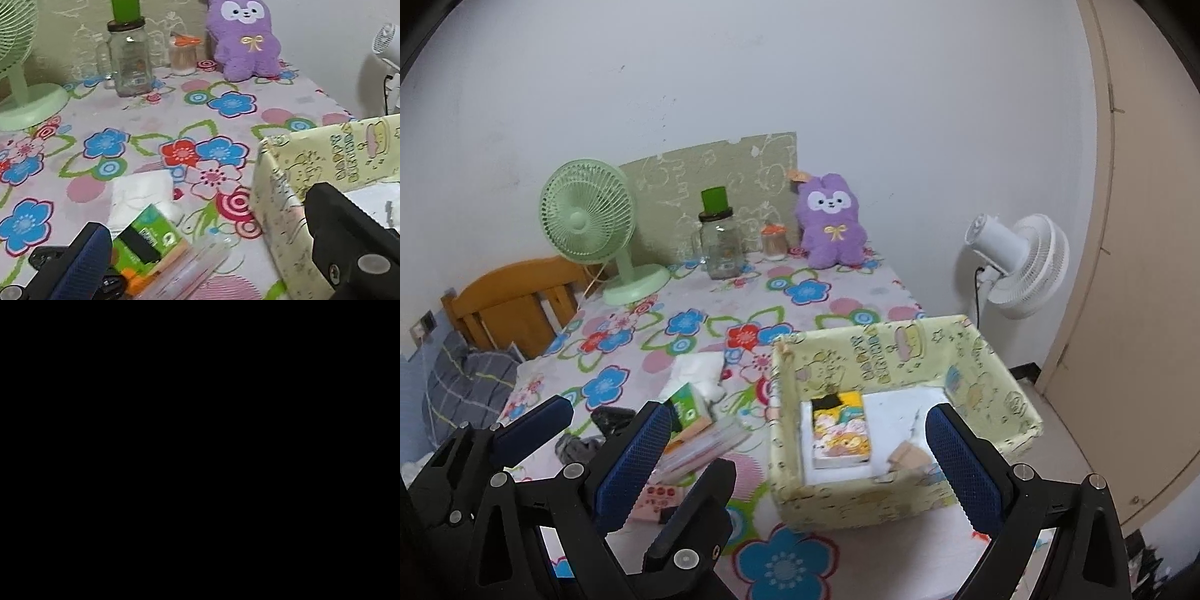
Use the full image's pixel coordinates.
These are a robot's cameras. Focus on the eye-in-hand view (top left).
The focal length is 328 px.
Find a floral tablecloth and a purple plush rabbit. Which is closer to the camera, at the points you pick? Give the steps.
Floral tablecloth: pixel (129, 145), depth ≈ 45.1 cm
Purple plush rabbit: pixel (243, 34), depth ≈ 61.5 cm
Comparison: 45.1 < 61.5
Closer to the camera: floral tablecloth
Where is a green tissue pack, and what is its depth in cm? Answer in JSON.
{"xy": [145, 235], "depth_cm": 26.8}
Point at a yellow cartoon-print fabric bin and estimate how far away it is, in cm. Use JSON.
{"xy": [368, 151], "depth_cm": 32.0}
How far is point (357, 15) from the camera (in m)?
0.808
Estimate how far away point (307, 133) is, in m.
0.291
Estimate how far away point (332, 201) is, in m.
0.089
